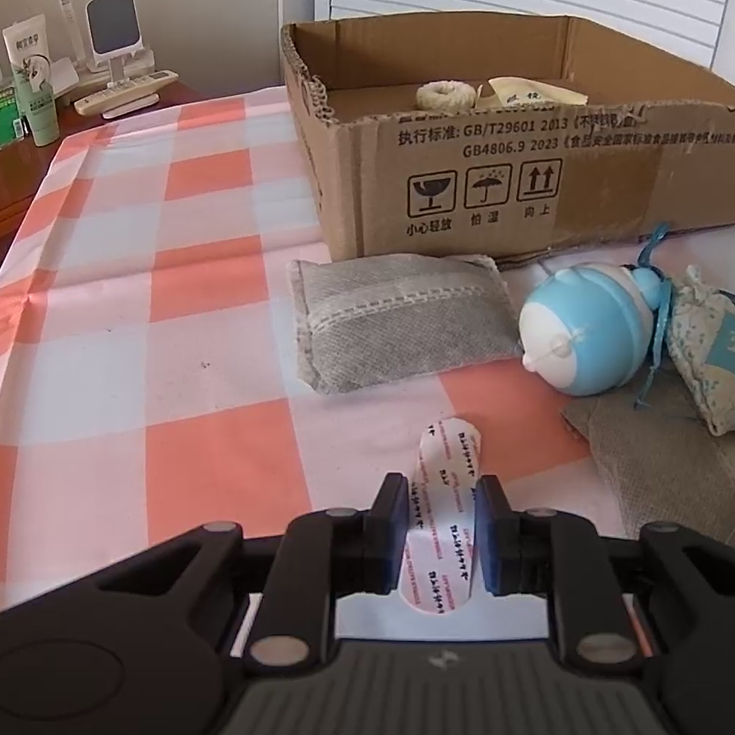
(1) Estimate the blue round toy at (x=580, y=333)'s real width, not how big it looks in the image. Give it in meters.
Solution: Around 0.047 meters
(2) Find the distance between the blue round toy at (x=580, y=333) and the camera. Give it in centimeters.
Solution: Around 17.5 centimeters
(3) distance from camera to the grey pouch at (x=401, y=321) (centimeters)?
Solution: Around 20.0 centimeters
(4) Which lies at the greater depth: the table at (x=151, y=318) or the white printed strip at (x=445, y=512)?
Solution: The table
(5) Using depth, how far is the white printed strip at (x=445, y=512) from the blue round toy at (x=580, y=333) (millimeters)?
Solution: Around 70 millimeters
